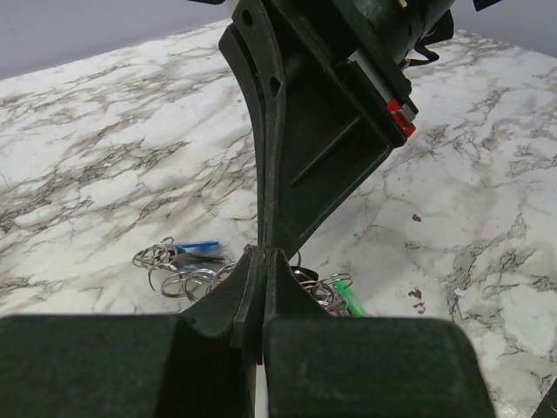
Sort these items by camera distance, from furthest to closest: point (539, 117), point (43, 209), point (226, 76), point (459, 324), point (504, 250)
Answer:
point (226, 76), point (539, 117), point (43, 209), point (504, 250), point (459, 324)

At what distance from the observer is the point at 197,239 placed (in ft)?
0.965

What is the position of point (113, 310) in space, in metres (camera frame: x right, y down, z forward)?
(-0.124, 0.072, 0.250)

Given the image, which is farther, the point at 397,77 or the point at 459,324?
the point at 459,324

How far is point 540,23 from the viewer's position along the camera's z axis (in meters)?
0.549

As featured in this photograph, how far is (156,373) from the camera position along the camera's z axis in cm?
3.2

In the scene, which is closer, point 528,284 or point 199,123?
point 528,284

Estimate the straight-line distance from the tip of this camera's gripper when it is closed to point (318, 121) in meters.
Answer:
0.072

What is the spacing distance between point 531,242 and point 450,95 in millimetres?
249

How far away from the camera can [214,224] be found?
30.6cm

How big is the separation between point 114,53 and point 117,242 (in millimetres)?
425

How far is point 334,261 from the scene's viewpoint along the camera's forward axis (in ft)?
0.907

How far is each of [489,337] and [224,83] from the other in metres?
0.436

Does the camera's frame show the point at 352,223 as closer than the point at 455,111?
Yes

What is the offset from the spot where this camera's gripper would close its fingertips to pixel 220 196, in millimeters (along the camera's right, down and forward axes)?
(-52, -35, 180)

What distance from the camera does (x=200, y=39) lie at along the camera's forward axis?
604mm

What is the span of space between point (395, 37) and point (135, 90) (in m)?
0.411

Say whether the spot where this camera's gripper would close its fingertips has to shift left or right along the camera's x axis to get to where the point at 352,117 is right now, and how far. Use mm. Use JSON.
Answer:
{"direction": "right", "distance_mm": 42}

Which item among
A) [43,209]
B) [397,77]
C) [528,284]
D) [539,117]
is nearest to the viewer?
[397,77]

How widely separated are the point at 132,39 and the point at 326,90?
0.577m

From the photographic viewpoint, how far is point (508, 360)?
0.727ft

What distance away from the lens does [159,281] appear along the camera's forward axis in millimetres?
266

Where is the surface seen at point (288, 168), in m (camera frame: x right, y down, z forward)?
(0.003, -0.021, 0.163)

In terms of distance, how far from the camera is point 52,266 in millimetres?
276

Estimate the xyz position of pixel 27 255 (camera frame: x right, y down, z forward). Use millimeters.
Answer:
(-214, 36, 284)

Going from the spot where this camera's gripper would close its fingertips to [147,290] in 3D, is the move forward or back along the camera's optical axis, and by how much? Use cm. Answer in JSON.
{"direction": "forward", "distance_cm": 11.1}

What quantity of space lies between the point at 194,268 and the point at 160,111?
25.6 centimetres
